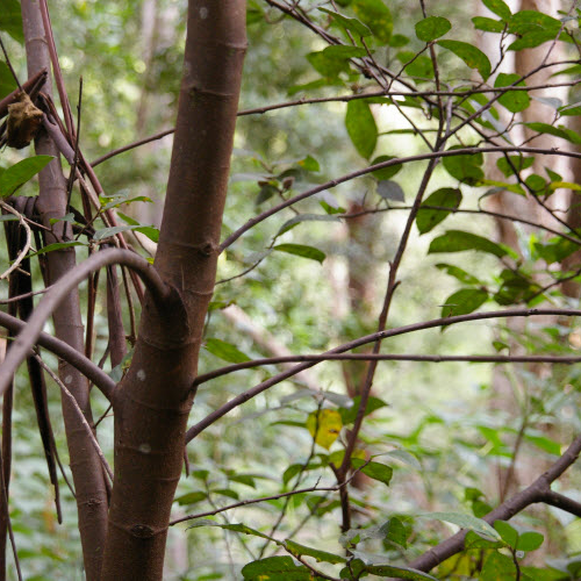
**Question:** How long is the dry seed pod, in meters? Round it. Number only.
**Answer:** 0.04

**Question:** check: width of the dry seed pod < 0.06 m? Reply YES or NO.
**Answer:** YES

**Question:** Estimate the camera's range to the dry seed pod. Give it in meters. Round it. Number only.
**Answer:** 0.74

